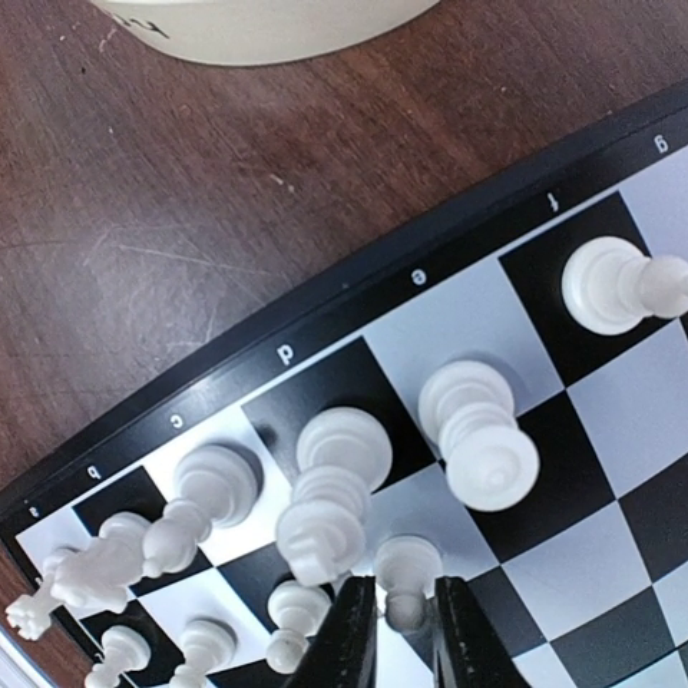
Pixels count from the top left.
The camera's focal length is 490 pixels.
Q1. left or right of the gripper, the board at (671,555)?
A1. Right.

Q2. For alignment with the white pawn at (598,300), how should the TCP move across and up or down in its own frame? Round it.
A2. It's 4 centimeters right and 6 centimeters up.

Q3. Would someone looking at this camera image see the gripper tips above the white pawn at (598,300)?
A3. No.

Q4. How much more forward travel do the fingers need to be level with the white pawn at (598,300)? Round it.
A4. Approximately 2 centimeters.

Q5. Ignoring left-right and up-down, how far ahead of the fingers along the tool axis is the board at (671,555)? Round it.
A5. Approximately 1 centimeter.

